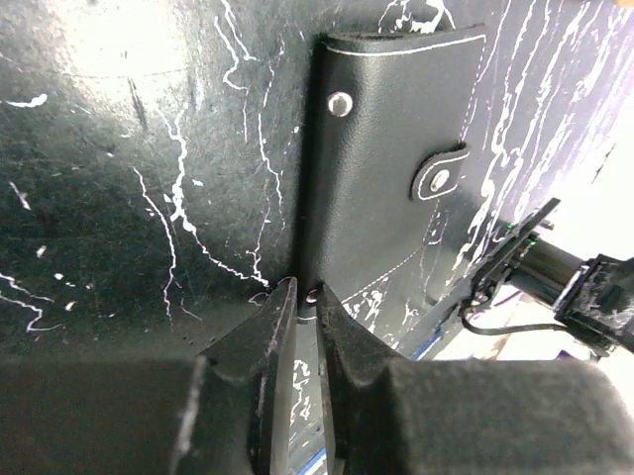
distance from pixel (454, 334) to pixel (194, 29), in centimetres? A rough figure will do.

roughly 44 cm

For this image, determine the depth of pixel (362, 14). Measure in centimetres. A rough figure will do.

I'd say 11 cm.

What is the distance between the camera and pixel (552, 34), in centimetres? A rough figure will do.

About 21 cm from the camera.

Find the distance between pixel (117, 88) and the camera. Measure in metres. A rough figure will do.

0.07 m or so.

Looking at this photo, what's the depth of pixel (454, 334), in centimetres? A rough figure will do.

I'd say 45 cm.

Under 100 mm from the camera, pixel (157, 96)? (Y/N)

Y

